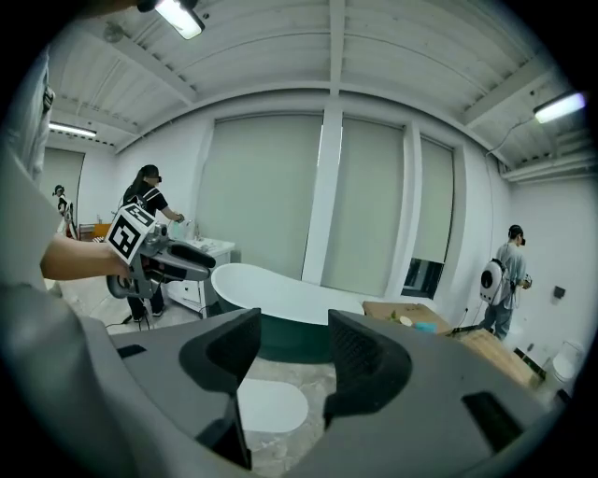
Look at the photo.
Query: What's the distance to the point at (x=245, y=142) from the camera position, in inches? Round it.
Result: 58 in
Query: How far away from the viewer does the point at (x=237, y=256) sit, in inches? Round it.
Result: 66 in
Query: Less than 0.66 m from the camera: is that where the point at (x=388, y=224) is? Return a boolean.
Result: false
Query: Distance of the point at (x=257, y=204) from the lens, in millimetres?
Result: 1556 mm
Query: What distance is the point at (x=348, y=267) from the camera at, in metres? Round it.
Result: 1.51 m
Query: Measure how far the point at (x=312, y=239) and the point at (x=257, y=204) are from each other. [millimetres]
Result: 746 mm
